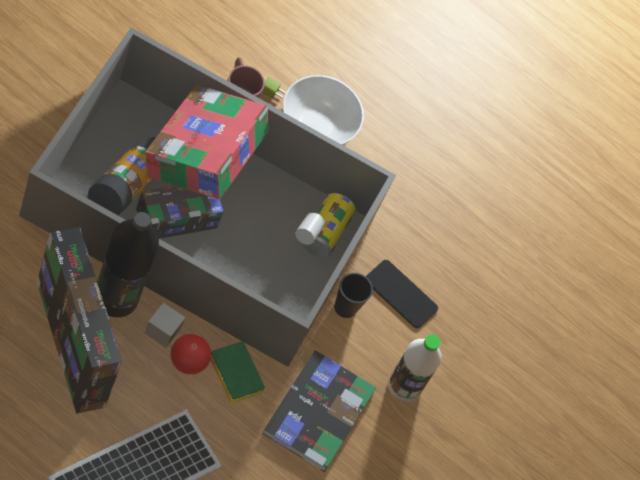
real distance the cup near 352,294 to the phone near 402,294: 0.4 feet.
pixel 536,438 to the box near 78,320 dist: 3.1 feet.
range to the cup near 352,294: 14.3 feet.
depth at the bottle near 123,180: 13.8 feet.
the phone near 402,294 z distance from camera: 14.4 feet.
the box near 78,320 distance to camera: 13.1 feet.
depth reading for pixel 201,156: 13.8 feet.
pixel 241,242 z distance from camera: 14.4 feet.
